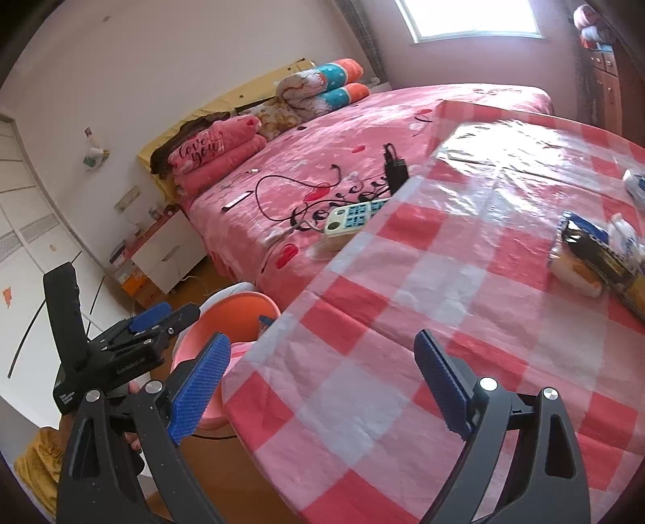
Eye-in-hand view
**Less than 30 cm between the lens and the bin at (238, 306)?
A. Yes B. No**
B

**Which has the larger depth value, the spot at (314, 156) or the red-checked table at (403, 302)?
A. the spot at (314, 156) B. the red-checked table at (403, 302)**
A

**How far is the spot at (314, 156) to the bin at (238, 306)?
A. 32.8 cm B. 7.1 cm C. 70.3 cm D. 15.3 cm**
C

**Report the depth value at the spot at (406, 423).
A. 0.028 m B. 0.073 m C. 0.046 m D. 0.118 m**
D

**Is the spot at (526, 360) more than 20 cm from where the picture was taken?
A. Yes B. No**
B

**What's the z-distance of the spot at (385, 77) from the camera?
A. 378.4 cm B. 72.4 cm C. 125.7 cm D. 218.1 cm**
D

